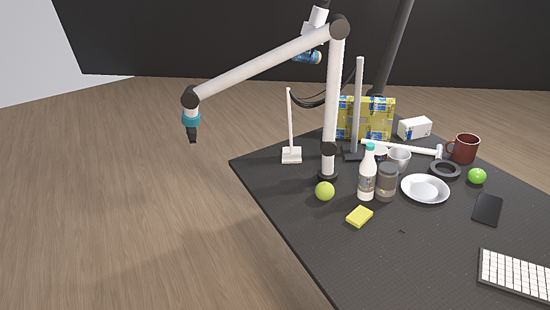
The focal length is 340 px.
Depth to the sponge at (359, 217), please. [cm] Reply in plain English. About 115 cm from the camera.
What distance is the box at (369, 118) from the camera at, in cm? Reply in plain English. Maybe 150 cm.
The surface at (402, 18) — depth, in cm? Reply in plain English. It's roughly 141 cm from the lens.
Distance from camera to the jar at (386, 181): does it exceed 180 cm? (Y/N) N.
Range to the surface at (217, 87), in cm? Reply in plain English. The surface at (217, 87) sits about 111 cm away.
